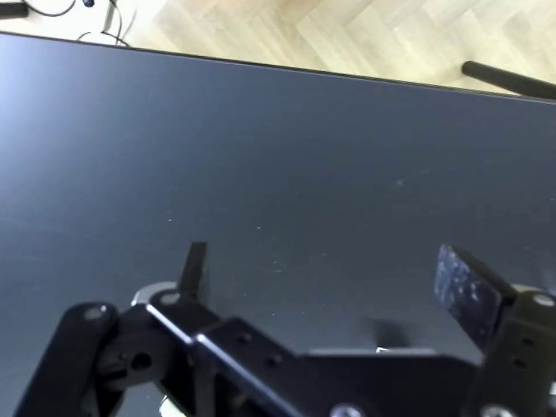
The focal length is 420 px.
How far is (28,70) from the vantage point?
48.0cm

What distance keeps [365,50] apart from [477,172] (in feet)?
2.663

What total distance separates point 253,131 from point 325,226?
6.55 inches

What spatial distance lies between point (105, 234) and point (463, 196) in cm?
48.9

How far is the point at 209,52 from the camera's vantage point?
124.2 centimetres

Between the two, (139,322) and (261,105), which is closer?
(139,322)

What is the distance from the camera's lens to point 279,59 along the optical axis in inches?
49.69

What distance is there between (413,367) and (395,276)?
0.560 meters

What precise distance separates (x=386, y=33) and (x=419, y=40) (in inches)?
3.97

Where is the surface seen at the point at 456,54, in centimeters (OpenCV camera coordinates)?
(51.9, -45.1, 129.4)

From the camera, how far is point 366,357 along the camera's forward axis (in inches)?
3.83

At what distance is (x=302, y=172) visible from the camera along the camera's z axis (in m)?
0.553

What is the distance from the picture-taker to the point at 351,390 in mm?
75

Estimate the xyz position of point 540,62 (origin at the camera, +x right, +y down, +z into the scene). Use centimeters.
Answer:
(77.5, -43.4, 132.7)

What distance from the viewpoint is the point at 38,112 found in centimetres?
50.1

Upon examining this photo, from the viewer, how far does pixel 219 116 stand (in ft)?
1.689

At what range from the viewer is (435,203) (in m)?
0.585

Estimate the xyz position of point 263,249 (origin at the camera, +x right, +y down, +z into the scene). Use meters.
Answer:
(-0.021, 0.059, 0.599)

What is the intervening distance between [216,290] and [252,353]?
1.818 ft

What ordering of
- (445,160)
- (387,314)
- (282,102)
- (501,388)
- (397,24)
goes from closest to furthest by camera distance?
(501,388) < (282,102) < (445,160) < (387,314) < (397,24)

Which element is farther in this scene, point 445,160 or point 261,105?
point 445,160

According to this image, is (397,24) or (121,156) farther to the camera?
(397,24)

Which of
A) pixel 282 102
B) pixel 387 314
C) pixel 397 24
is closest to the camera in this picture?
pixel 282 102
